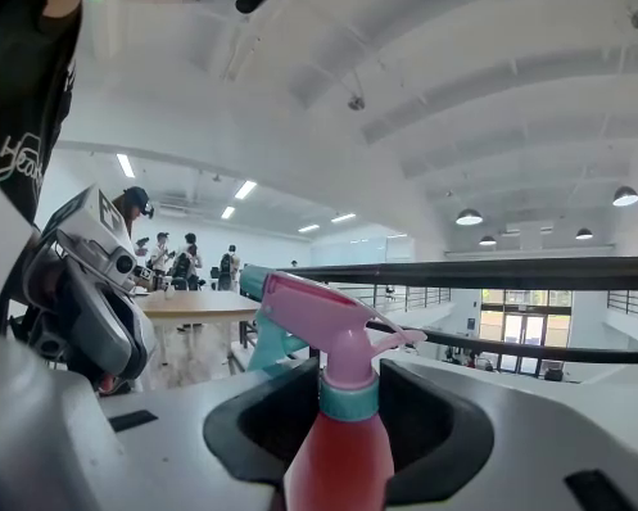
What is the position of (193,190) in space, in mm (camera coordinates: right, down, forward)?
(-4244, -2175, 6007)

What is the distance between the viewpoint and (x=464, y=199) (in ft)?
15.462

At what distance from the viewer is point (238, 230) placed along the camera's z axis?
7.375 m

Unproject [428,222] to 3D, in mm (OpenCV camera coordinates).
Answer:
(3353, -1070, 5410)

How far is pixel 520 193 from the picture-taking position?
11.358ft

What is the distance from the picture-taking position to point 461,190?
451.4cm

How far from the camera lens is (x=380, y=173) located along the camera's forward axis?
411.9cm

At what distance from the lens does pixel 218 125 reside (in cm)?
236.2

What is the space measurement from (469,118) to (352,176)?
2.511 meters

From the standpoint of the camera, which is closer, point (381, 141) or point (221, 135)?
point (221, 135)

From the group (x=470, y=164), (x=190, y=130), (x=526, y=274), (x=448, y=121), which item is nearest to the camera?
(x=526, y=274)

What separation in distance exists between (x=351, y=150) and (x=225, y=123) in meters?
2.308

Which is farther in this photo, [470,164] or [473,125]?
[470,164]

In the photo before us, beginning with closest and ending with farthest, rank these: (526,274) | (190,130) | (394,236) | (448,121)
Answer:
(526,274), (190,130), (448,121), (394,236)

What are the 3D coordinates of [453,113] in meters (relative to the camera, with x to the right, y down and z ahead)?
(2.261, -2.596, 2.523)

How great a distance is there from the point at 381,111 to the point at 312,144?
1.391 metres

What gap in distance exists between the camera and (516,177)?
3.166m

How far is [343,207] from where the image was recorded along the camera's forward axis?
3.677 m

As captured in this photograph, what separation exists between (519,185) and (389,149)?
3.586m

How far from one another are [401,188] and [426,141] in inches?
52.97

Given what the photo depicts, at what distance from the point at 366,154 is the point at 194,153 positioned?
3158mm

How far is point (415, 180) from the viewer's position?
470.7 cm

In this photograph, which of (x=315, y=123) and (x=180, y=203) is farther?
(x=180, y=203)
